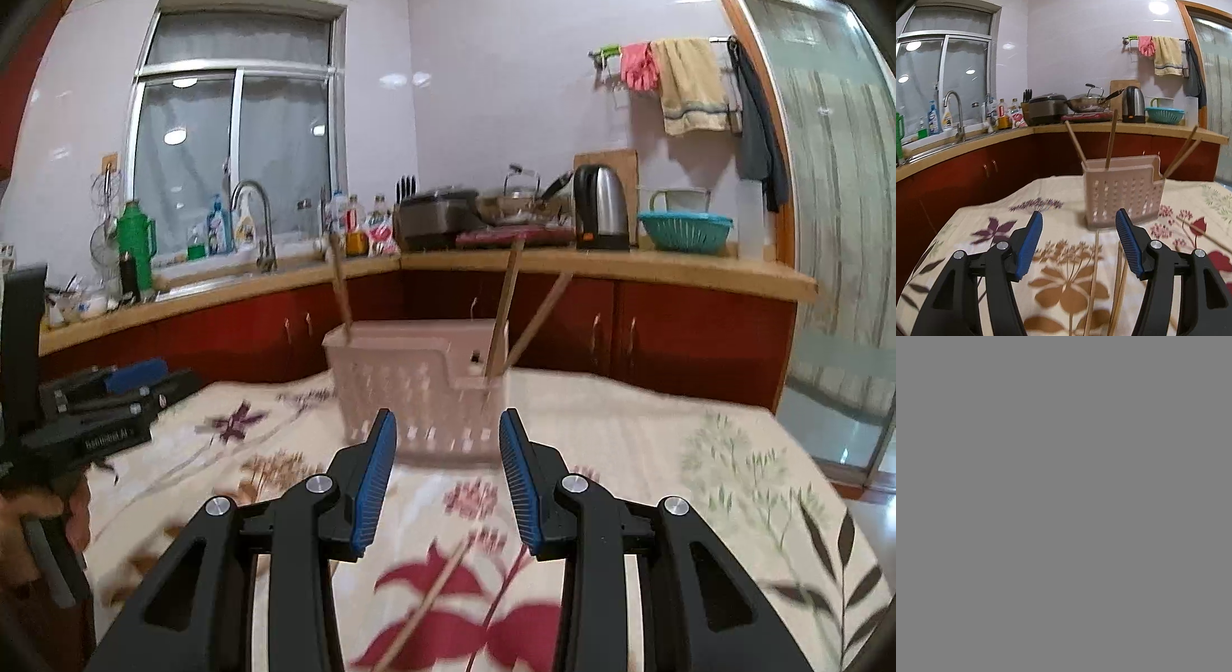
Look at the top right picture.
Estimate the camera's range to the pink perforated holder @ 1122,193. Use millimeters. Digits only.
Answer: 296
How much distance separates the camera from the bench @ 979,247, in millimeters? Digits only.
Answer: 289
what is distance of pixel 949,113 to the camera
Use millimeters. Digits only.
Answer: 985
